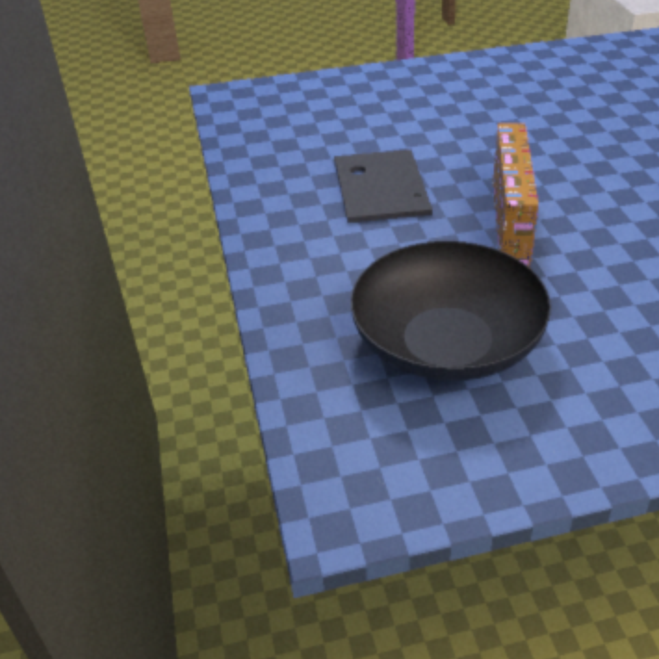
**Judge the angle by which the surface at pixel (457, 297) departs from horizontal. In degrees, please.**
23 degrees.

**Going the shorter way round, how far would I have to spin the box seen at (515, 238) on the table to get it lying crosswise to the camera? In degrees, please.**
85 degrees.

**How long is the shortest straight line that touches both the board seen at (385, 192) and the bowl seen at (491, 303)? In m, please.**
0.168 meters.

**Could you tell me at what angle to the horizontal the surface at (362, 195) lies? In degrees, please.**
0 degrees.

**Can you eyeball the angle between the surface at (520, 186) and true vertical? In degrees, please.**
90 degrees.

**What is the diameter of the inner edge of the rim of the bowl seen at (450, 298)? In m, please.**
0.249 meters.

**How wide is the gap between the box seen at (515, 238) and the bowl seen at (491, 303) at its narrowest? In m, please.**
0.045 meters.

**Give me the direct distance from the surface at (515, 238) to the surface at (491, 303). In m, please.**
0.110 meters.

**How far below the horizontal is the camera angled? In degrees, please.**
41 degrees.

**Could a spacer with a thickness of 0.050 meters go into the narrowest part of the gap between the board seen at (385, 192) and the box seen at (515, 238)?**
Yes.

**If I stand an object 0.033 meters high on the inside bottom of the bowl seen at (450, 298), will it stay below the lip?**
Yes.

